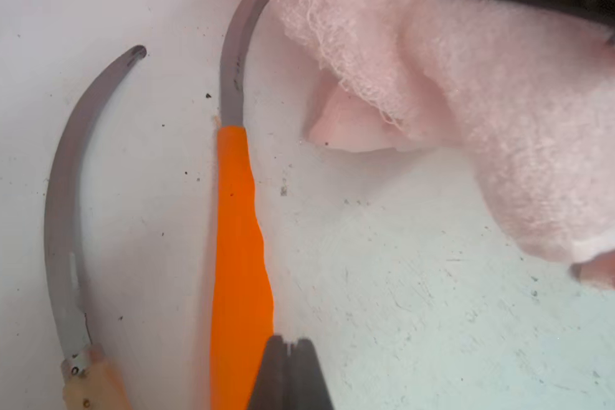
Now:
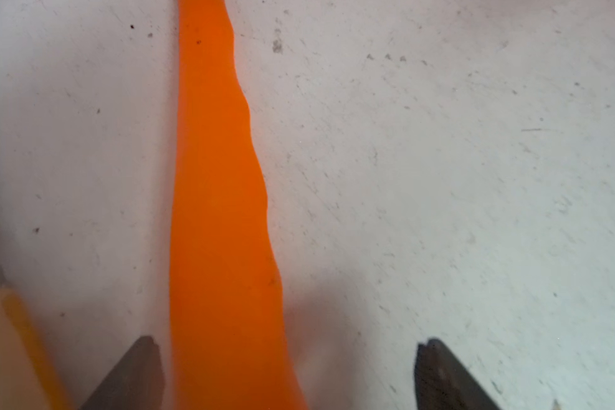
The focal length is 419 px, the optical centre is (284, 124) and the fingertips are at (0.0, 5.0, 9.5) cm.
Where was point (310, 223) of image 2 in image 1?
[301, 321]
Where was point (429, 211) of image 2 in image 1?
[381, 316]
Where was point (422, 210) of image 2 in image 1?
[376, 315]
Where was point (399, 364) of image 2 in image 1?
out of view
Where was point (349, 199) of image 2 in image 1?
[328, 305]
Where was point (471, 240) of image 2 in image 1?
[408, 338]
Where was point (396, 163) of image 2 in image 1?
[360, 280]
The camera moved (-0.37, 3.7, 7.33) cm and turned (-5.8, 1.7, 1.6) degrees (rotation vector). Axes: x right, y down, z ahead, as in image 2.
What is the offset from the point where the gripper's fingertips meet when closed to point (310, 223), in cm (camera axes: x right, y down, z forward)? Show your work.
In image 1: (301, 321)
Lens distortion: small, but non-square pixels can throw off triangulation
Depth by eye ≈ 12.9 cm
Right of the camera ≈ 0.8 cm
Down from the camera ≈ 2.8 cm
Offset = (right, down, depth) − fingertips = (0.8, 2.8, 12.9) − (0.0, 5.0, 9.5) = (0.8, -2.2, 3.4) cm
Between the fingers? no
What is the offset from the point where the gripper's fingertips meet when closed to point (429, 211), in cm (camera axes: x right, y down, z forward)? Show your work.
In image 1: (381, 316)
Lens distortion: small
Without the rotation = (381, 316) rotated by (5.8, -1.7, -1.6) degrees = (369, 263)
Disparity in x = 369 − 429 = -60 px
Pixels from centre = 369 − 284 = 85 px
Depth = (focal length × move right − pixels from centre × move ahead) ÷ disparity = (419 × (-0.37) − 85 × 7.33) ÷ (-60) = (-155.03 − 623.05) ÷ (-60) = -778.08 ÷ (-60) = 13.0 cm
Right of the camera ≈ 4.5 cm
Down from the camera ≈ 2.5 cm
Offset = (right, down, depth) − fingertips = (4.5, 2.5, 13.0) − (0.0, 5.0, 9.5) = (4.5, -2.5, 3.5) cm
Between the fingers? no
